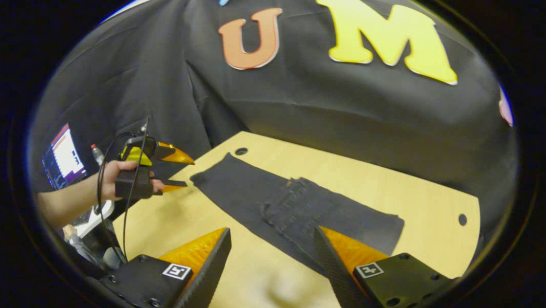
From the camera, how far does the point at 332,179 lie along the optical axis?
45.7 cm

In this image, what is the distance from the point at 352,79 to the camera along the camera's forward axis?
13.88 inches

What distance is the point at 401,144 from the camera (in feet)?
1.199

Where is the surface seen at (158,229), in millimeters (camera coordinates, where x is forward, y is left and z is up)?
(341, 336, -244)

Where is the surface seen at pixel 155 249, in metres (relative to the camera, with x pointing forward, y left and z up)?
(0.280, 0.320, -0.286)

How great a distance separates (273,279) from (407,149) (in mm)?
509

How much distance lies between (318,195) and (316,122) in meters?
0.276

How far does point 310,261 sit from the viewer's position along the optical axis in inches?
9.80

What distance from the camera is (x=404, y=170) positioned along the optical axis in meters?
0.405

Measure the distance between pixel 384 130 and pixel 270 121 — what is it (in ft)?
1.386

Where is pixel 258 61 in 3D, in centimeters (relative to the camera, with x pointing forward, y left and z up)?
(49.3, 4.9, 37.1)

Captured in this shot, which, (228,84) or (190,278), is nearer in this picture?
(190,278)

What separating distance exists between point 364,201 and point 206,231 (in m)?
0.418

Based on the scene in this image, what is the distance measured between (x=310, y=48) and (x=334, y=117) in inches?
9.87

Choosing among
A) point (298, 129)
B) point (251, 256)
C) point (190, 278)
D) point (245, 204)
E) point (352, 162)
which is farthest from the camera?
point (298, 129)

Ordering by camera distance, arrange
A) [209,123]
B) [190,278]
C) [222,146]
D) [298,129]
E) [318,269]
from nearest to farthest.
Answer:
[190,278] → [318,269] → [298,129] → [222,146] → [209,123]

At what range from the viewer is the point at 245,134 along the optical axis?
78.6cm

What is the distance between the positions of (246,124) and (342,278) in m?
0.746

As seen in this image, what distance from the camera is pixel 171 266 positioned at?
59 millimetres

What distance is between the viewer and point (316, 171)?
1.630 ft

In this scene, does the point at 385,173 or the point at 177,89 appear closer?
the point at 385,173

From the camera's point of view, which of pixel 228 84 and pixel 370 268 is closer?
pixel 370 268

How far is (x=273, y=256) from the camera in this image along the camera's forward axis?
0.903 ft
